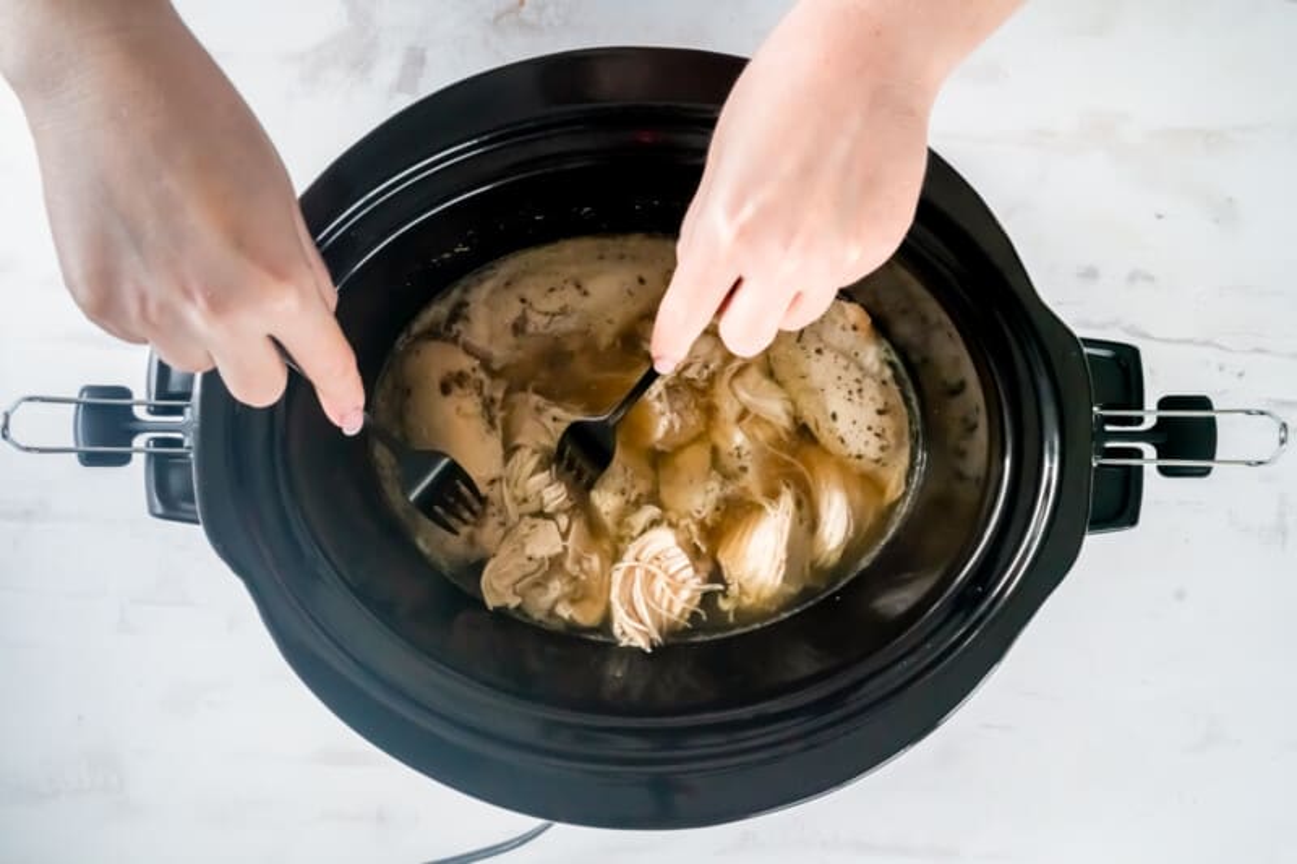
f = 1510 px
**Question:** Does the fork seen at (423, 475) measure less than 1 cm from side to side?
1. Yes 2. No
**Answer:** 2

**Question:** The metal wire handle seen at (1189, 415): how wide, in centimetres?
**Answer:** 2.3 cm.

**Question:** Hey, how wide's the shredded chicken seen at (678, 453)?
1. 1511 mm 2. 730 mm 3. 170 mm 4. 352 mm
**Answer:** 3

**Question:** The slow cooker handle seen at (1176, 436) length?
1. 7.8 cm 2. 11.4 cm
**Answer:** 1

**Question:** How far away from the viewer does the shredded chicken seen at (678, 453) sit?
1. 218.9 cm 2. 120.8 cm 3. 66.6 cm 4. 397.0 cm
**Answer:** 3

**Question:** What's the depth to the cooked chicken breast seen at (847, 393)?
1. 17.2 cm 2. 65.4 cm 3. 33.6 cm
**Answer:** 2

